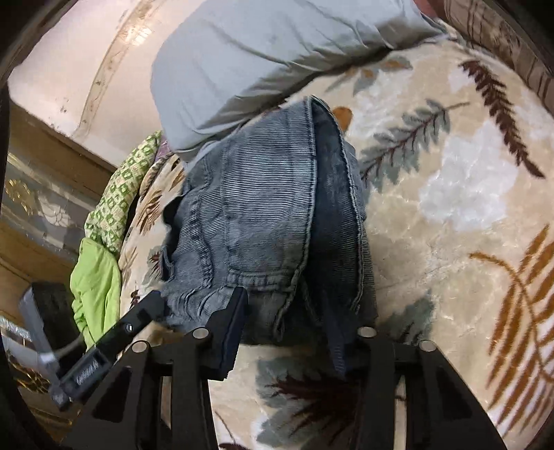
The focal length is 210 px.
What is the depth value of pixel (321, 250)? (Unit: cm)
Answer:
12.5 centimeters from the camera.
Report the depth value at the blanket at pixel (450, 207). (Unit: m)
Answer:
The depth is 0.126 meters.
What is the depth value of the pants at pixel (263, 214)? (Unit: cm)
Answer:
I'd say 13.3 centimeters.
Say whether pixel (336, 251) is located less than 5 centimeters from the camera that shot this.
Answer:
no
